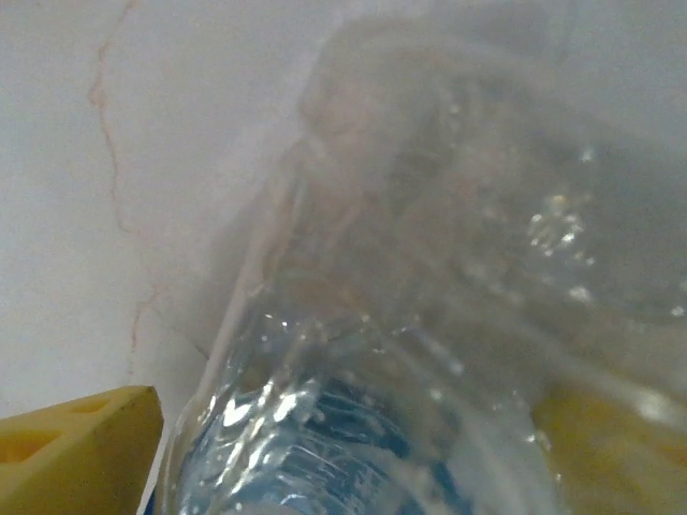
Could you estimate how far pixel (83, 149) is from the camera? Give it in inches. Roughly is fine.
4
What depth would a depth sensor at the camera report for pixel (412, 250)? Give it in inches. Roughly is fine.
3
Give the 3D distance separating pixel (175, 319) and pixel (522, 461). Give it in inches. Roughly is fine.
3
